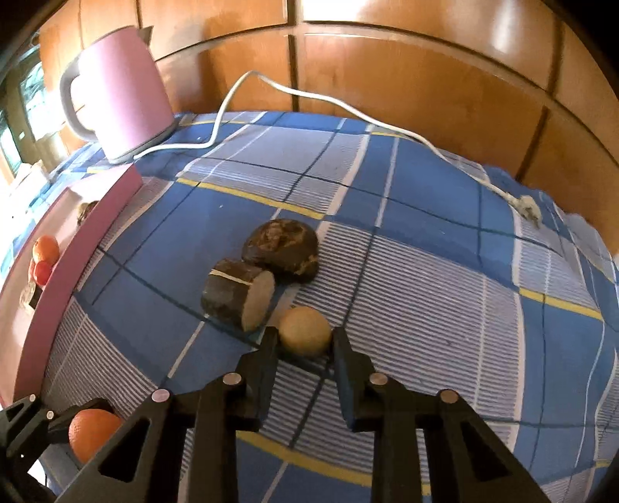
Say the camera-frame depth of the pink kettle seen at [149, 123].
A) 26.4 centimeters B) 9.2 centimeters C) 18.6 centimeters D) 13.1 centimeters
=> A
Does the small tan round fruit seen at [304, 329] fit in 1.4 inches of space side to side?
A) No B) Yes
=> B
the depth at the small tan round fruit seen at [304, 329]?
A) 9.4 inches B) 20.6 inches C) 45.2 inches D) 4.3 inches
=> D
